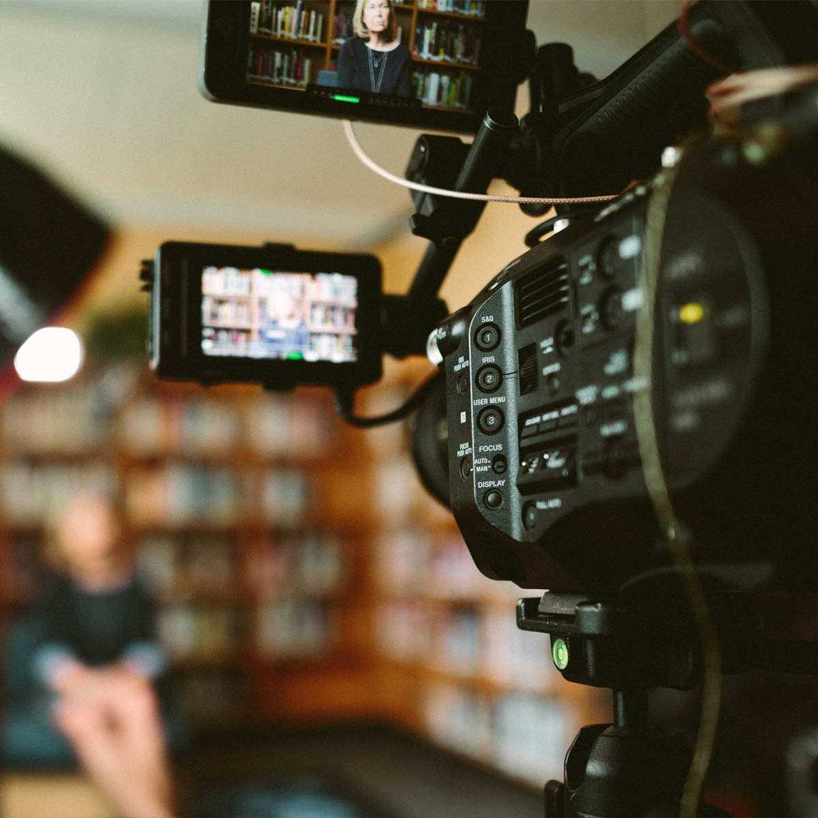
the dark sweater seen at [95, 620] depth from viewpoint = 4.6 m
